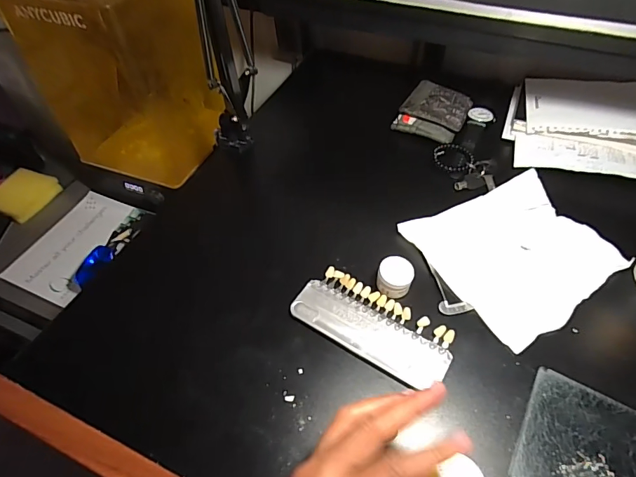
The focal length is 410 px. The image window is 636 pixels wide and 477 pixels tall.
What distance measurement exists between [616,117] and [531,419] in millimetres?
476

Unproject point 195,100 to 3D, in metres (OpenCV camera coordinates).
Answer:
(-0.239, -0.269, 0.800)

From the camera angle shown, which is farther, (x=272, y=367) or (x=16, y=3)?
(x=16, y=3)

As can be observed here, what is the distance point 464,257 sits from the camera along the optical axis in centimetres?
43.6

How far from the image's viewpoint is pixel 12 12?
1.738ft

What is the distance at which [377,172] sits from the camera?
2.713 feet

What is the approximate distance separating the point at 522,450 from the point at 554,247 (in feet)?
0.70

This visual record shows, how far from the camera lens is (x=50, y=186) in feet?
2.55

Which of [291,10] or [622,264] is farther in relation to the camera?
[291,10]

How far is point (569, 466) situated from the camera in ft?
1.01

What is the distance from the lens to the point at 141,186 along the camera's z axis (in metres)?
0.72

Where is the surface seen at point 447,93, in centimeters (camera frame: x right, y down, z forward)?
(18.5, -20.8, 59.0)

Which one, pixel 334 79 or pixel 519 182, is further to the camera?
pixel 334 79

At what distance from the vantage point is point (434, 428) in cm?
33.2

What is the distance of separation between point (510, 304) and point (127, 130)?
25.50 inches

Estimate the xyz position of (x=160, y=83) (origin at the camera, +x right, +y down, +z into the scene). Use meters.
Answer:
(-0.228, -0.225, 0.596)

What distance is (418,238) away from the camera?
1.473 feet

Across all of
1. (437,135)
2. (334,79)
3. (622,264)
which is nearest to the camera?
(622,264)

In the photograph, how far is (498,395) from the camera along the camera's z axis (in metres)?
0.35

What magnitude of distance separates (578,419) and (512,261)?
0.522ft

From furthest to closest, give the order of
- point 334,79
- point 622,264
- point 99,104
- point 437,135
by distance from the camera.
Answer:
point 334,79
point 99,104
point 437,135
point 622,264

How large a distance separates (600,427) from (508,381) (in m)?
0.07

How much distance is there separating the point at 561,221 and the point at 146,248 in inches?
18.58
